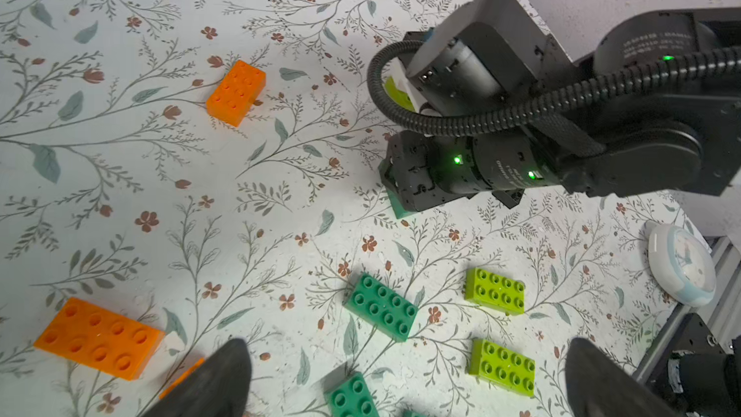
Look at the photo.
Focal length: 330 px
I want a half-size crop that excludes the orange lego brick at (88, 335). Which half do I discard, right or left?
Answer:
left
If I exchange the positions of the orange lego brick at (88, 335) and the lime green brick at (497, 364), which way does the orange lego brick at (88, 335) travel in this photo, left or right?
Answer:
right
To remove the lime green brick at (497, 364) from the shot by discarding one half, right or left, which half goes?
Answer:
right
